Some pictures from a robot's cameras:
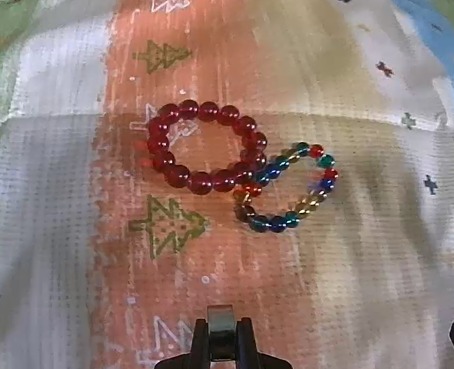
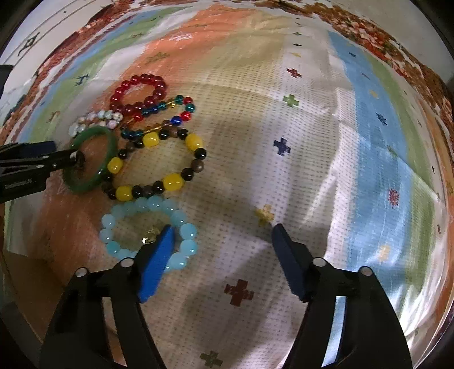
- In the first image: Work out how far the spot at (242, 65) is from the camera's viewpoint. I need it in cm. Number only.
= 26.0
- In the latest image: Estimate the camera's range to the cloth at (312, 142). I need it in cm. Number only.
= 13.6
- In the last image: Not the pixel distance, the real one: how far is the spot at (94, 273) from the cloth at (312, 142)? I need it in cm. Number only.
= 18.3
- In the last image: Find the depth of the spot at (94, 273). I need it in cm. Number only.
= 6.4
